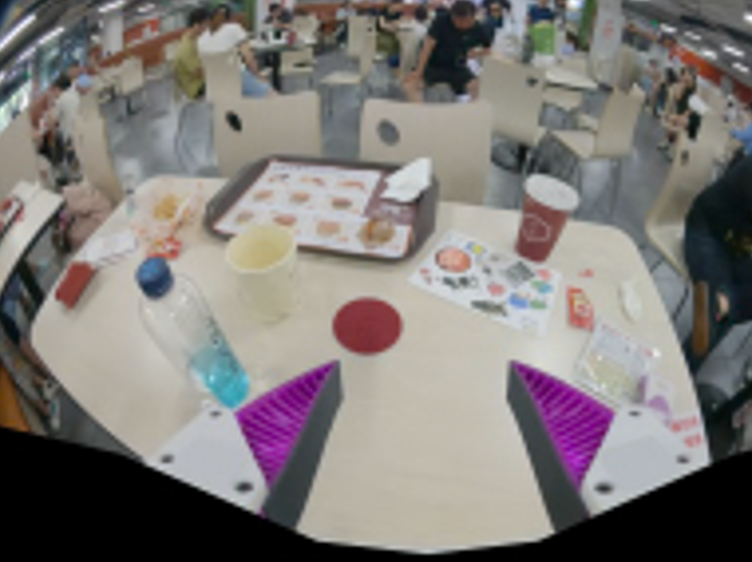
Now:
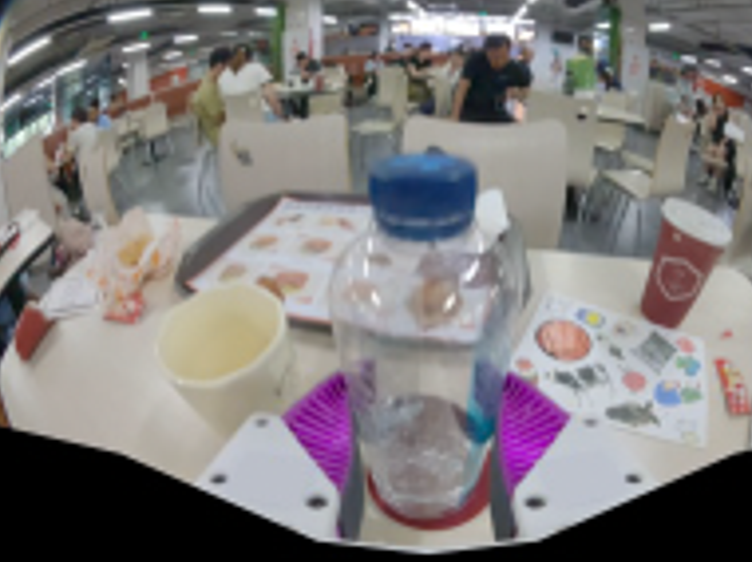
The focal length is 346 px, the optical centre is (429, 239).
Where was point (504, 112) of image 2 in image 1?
[465, 69]
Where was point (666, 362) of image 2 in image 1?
[524, 281]
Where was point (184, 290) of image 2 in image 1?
[210, 232]
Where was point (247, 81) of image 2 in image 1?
[224, 40]
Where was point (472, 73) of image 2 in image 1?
[438, 33]
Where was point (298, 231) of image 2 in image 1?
[286, 186]
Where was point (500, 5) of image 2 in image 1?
out of view
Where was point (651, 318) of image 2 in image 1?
[520, 253]
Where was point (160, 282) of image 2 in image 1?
[188, 228]
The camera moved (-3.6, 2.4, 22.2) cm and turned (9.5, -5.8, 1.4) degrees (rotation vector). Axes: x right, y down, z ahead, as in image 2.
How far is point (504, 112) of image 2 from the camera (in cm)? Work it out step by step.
Match in image 1: (465, 69)
Lens distortion: too large to triangulate
Estimated depth ≈ 246.2 cm
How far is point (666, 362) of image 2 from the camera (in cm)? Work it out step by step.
Match in image 1: (524, 281)
Lens distortion: too large to triangulate
Estimated depth ≈ 27.0 cm
